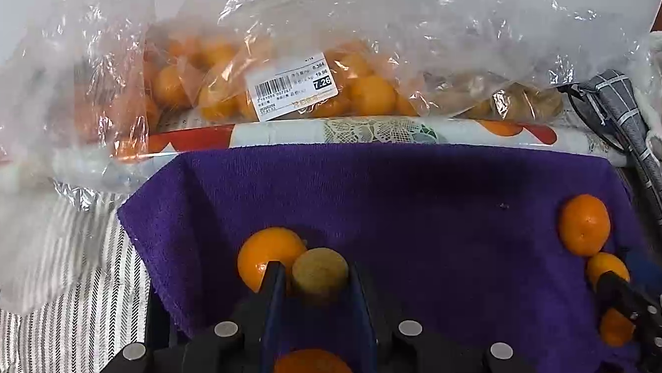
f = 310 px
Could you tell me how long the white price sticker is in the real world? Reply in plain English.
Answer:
In the real world, the longest dimension of the white price sticker is about 0.057 m.
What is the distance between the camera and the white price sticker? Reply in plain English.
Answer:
From where the picture was taken, the white price sticker is about 0.196 m away.
